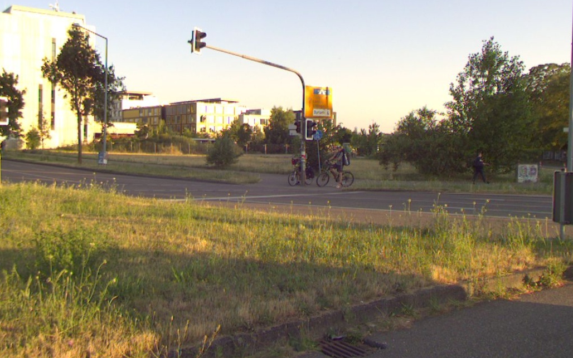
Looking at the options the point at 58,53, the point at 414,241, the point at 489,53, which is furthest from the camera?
the point at 58,53

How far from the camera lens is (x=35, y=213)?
33.5ft

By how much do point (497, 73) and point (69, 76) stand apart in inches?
1194

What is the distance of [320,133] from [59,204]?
22.8 meters

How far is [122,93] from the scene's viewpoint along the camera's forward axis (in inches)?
1706

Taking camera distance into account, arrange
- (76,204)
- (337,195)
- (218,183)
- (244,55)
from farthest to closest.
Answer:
1. (218,183)
2. (244,55)
3. (337,195)
4. (76,204)

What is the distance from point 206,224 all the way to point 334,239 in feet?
7.28

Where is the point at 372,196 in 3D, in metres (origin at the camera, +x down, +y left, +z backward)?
(0.56, -2.96, -19.78)

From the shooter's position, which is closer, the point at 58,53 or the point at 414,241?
the point at 414,241

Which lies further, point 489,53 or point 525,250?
point 489,53

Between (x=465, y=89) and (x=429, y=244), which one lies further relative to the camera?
(x=465, y=89)

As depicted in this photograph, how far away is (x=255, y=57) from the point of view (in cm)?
2389

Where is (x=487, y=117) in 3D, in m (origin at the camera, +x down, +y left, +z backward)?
(-3.20, -10.68, -30.65)

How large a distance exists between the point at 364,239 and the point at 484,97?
26.8 metres

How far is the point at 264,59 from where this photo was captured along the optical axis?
24353mm

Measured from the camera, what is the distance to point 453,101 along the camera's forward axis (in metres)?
31.7

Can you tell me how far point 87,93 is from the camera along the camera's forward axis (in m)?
42.6

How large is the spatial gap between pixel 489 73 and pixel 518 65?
1501 mm

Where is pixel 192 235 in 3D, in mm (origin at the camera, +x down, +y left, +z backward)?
(803, 1390, -8063)

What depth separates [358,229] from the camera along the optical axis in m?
8.88

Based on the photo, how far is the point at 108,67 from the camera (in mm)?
45143

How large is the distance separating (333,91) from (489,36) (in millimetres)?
10685

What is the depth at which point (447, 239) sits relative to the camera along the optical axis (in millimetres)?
8201
